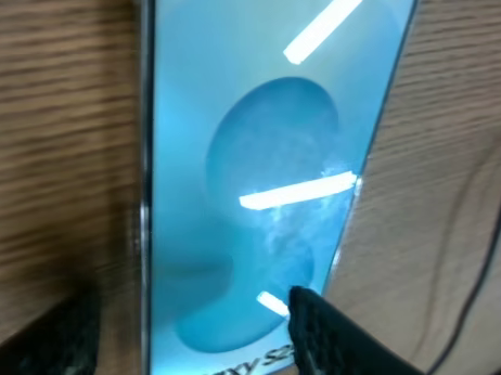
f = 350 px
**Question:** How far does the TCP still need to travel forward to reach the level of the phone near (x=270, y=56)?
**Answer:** approx. 1.1 centimeters

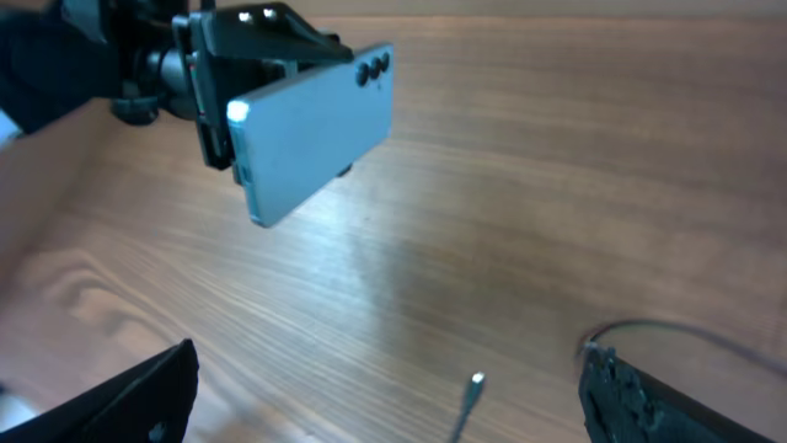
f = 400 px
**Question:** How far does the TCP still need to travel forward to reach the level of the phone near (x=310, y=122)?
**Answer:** approx. 15.4 centimeters

